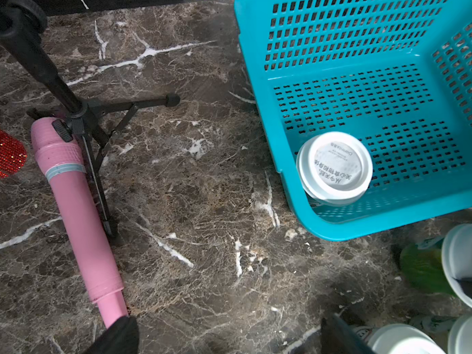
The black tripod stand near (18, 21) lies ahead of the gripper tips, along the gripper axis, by 12 cm.
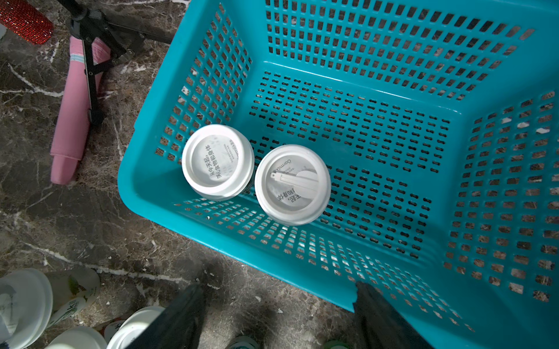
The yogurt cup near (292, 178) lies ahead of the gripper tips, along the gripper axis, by 10 cm.
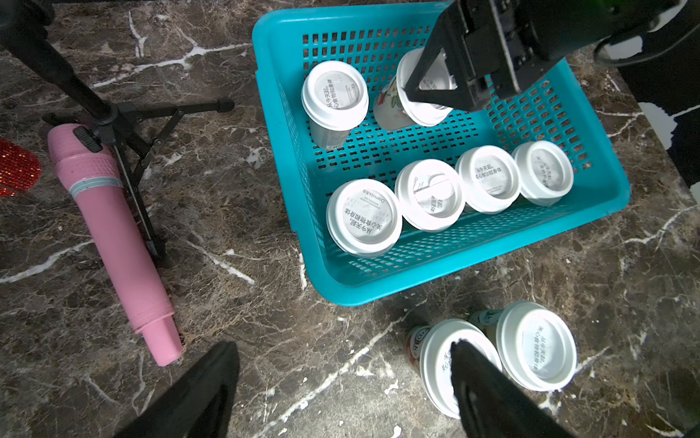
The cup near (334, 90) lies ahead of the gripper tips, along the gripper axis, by 22 cm.
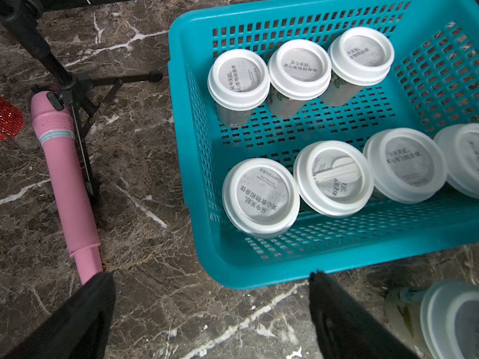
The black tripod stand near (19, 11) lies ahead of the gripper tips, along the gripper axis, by 15 cm.
